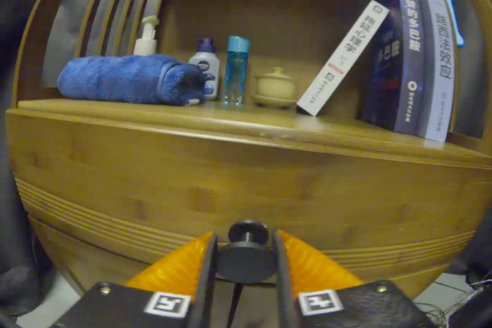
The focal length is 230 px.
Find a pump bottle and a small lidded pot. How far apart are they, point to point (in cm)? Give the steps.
Pump bottle: pixel (146, 37), depth ≈ 36.7 cm
Small lidded pot: pixel (276, 85), depth ≈ 36.3 cm
Gap across the image ≈ 26.8 cm
Depth gap = 36.7 - 36.3 = 0.4 cm
Straight-line distance = √(gap across the image² + depth gap²) = √(26.8² + 0.4²) = 26.8 cm
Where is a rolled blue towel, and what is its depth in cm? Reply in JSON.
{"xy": [128, 79], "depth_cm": 20.1}
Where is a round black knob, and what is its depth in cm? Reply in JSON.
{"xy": [246, 252], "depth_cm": 11.5}
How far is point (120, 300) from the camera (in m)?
0.06
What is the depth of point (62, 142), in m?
0.14
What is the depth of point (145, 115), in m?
0.15
